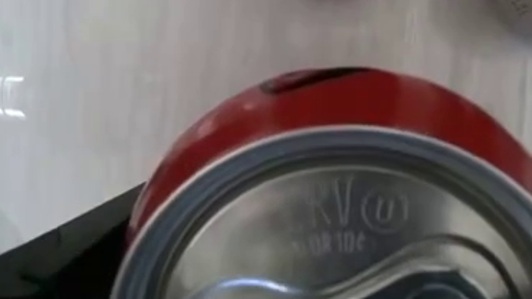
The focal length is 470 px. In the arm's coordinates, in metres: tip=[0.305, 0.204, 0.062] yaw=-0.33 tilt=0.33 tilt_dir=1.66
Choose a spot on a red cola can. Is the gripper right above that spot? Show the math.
Red cola can: at (350, 245)
Going straight down, the gripper lands at: (354, 193)
Gap right in the picture: about 0.001 m
Gap up in the picture: about 0.003 m
Picture right, in the arm's axes = (cos(yaw), sin(yaw)) = (cos(-0.33), sin(-0.33)) = (0.946, -0.324)
Picture up, in the arm's axes = (-sin(yaw), cos(yaw)) = (0.324, 0.946)
Move = gap right * picture right + gap up * picture up = 0.001 * (0.946, -0.324) + 0.003 * (0.324, 0.946) = (0.002, 0.003) m
Goal = tip + move = (0.305, 0.204) + (0.002, 0.003) = (0.307, 0.207) m
Distance to move = sqrt(0.002^2 + 0.003^2) = 0.004 m
Lined up (within 0.02 m)? 0.004 < 0.02, so yes
